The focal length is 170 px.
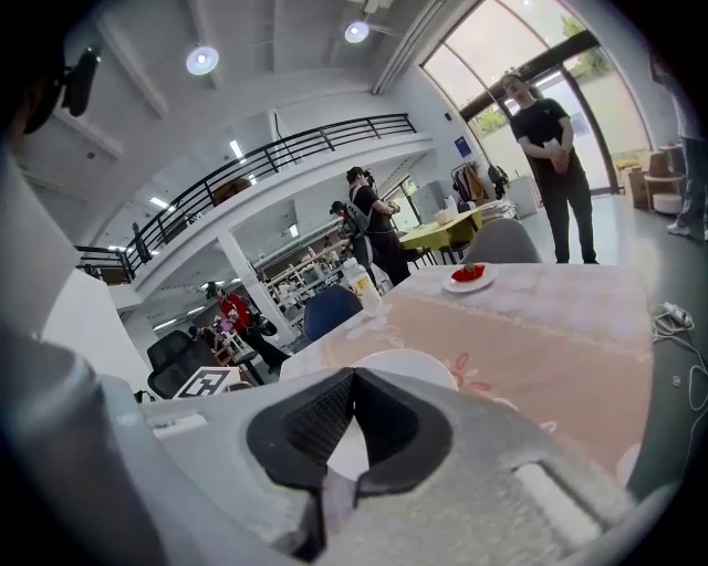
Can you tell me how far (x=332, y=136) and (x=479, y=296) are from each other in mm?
4224

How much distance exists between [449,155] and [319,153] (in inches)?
120.28

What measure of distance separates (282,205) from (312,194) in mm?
646

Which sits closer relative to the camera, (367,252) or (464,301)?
(464,301)

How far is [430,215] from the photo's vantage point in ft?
13.999

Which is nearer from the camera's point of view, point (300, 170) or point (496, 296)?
point (496, 296)

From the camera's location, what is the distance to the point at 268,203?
2554 millimetres

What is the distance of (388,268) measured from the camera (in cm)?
199.6

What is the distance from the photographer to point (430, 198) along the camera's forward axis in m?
4.026

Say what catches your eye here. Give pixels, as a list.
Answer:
- plate (406, 371)

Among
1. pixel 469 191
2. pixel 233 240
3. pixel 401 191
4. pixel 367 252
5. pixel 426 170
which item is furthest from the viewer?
pixel 401 191

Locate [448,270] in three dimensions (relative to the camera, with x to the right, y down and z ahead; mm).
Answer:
(320, -47, 529)

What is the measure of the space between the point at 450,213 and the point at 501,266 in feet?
4.697

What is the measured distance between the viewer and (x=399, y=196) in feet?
15.900

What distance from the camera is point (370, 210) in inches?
67.47

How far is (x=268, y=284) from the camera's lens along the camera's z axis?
9.490ft

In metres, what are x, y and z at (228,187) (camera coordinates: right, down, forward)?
(-2.577, -1.967, 2.642)

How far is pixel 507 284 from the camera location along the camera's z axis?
0.297m
